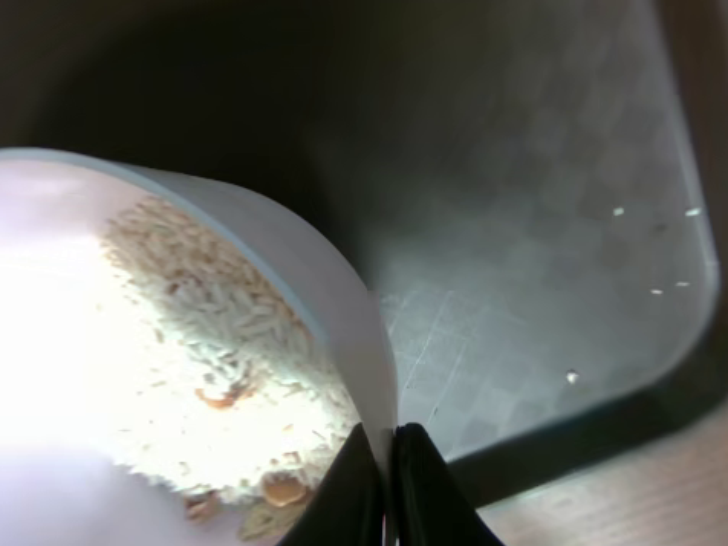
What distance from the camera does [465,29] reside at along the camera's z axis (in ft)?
0.45

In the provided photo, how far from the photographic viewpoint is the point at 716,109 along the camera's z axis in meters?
0.14

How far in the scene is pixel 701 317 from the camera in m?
0.16

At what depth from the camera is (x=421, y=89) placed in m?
0.14

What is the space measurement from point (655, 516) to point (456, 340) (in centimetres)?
10.9

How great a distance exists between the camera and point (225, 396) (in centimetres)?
13.7

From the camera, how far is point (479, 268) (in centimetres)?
15.5

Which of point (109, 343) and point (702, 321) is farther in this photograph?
point (702, 321)

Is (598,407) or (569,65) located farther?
(598,407)

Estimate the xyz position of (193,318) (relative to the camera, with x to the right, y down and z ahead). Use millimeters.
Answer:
(-45, 12, 132)

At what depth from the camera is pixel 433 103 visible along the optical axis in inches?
5.61

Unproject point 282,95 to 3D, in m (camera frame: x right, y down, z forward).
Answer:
(-0.023, -0.051, 0.142)

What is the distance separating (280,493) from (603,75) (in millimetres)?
149

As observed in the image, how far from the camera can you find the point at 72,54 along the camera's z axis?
140 mm

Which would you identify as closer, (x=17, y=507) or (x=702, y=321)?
(x=17, y=507)

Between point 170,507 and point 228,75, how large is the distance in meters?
0.12

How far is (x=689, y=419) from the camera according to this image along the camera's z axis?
0.16 metres

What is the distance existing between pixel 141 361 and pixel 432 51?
11.8cm

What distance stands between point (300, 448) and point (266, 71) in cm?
10.5

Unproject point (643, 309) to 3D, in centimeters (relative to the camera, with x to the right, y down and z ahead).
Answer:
(9.1, 1.2, 15.8)
